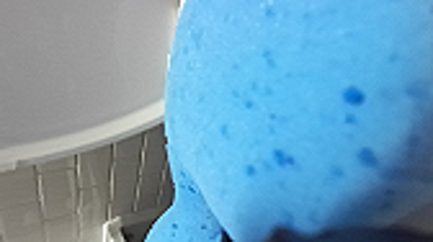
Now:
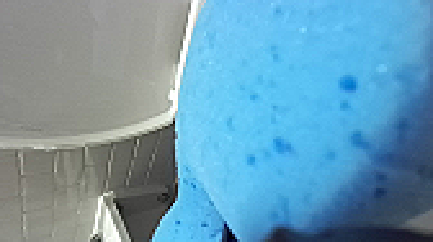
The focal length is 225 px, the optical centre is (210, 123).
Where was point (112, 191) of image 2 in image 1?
[117, 218]
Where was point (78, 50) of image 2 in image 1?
out of view
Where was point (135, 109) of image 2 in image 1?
[99, 98]
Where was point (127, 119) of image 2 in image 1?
[88, 116]
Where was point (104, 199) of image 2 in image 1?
[109, 228]
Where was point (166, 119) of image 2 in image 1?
[153, 111]
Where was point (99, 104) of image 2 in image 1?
[34, 92]
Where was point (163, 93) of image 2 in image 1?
[144, 69]
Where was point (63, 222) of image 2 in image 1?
out of view
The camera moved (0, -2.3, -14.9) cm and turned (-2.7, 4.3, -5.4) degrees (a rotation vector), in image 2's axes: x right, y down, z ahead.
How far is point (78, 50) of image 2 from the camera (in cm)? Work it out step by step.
In image 1: out of view, so can't triangulate
Depth by eye ~ 29.5 cm
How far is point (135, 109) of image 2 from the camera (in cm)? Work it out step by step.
In image 1: (99, 98)
Lens distortion: small
Corrected for the turn = (99, 98) rotated by (2.7, -4.3, 5.4) degrees = (80, 74)
Disparity in x = 80 - 135 = -55 px
Pixels from centre = 80 - 210 = -130 px
Depth = (focal length * move right - pixels from centre * move ahead) / disparity = (225 * 0 - (-130) * (-14.9)) / (-55) = (0 - 1937) / (-55) = -1937 / (-55) = 35.2 cm
